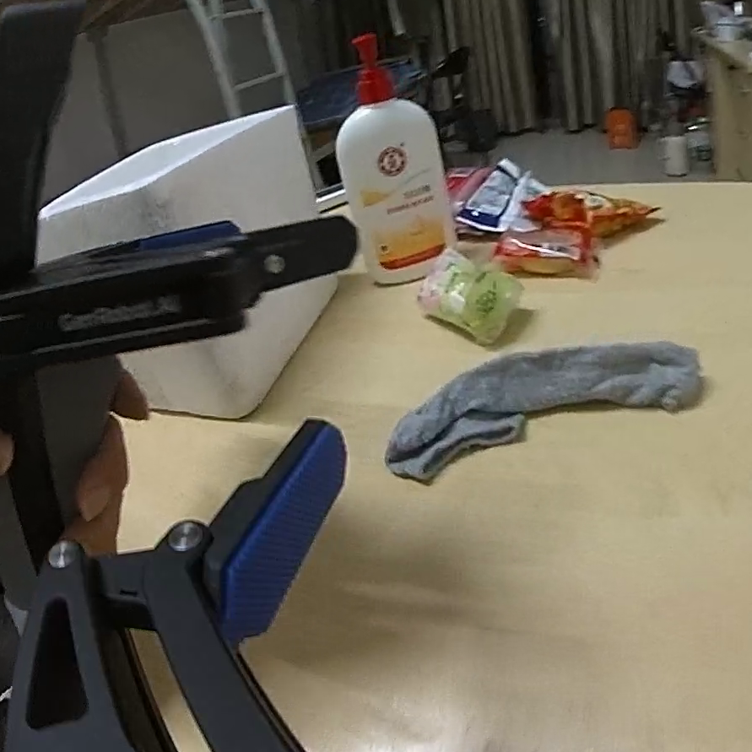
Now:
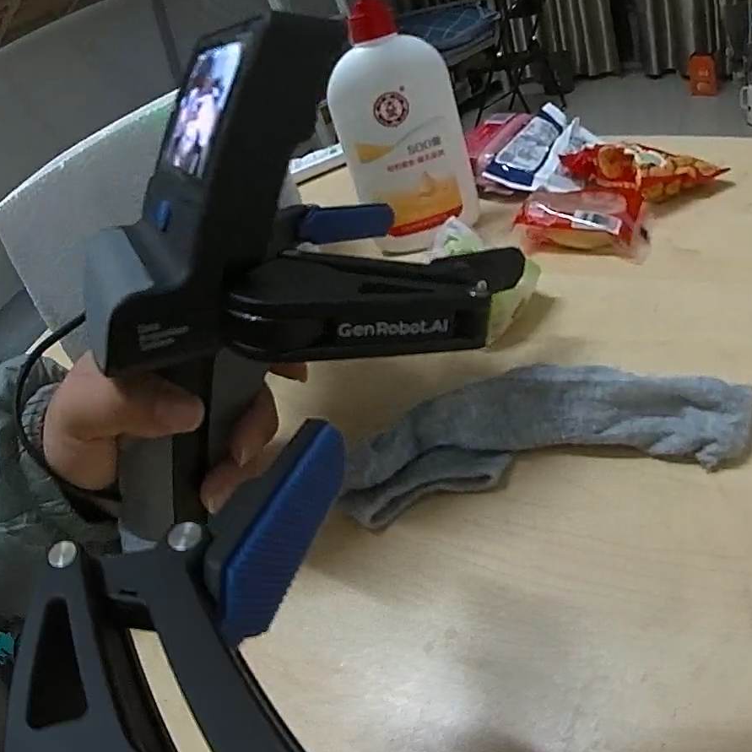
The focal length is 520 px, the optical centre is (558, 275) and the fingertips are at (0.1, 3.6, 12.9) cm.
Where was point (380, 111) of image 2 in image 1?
[383, 163]
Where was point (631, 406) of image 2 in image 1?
[612, 366]
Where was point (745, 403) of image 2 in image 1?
[692, 358]
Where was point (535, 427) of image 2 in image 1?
[542, 390]
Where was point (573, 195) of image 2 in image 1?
[536, 233]
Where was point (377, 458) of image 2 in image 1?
[422, 422]
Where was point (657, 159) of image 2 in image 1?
[602, 202]
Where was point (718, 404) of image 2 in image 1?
[674, 359]
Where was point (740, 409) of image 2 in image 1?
[689, 363]
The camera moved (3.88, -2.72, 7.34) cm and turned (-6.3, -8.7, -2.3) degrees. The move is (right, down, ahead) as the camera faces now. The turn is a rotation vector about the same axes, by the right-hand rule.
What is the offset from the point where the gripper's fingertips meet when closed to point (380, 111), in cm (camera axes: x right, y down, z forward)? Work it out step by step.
In image 1: (383, 163)
Lens distortion: noticeable, but triangulation still works here
Corrected for the turn = (383, 163) rotated by (6.3, 8.7, 2.3) degrees = (469, 102)
Disparity in x = 469 - 380 = 89 px
Pixels from centre = 469 - 558 = -89 px
Depth = (focal length · move right - pixels from centre · move ahead) / disparity = (520 · 3.88 - (-89) · 7.34) / 89 = (2017.6 - (-653.26)) / 89 = 2670.86 / 89 = 30.0 cm
Right of the camera ≈ -11.2 cm
Down from the camera ≈ -10.2 cm
Offset = (right, down, depth) - fingertips = (-11.2, -10.2, 30.0) - (0.1, 3.6, 12.9) = (-11.3, -13.8, 17.1) cm
Would closing now pinch that exact spot? no
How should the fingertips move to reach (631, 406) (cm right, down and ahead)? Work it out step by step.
In image 1: (612, 366)
Lens distortion: small
Corrected for the turn = (612, 366) rotated by (6.3, 8.7, 2.3) degrees = (690, 313)
Disparity in y = 313 - 406 = -93 px
Pixels from centre = 313 - 275 = 38 px
Depth = (focal length · move down - pixels from centre · move ahead) / disparity = (520 · (-2.72) - 38 · 7.34) / (-93) = (-1414.4 - 278.92) / (-93) = -1693.32 / (-93) = 18.2 cm
Right of the camera = (x - centre x) · depth / focal length = (631 - 558) · 18.2 / 520 = 2.6 cm
Down from the camera = (y - centre y) · depth / focal length = (406 - 275) · 18.2 / 520 = 4.6 cm
Offset = (right, down, depth) - fingertips = (2.6, 4.6, 18.2) - (0.1, 3.6, 12.9) = (2.5, 1.0, 5.3) cm
Would closing now pinch that exact spot? no
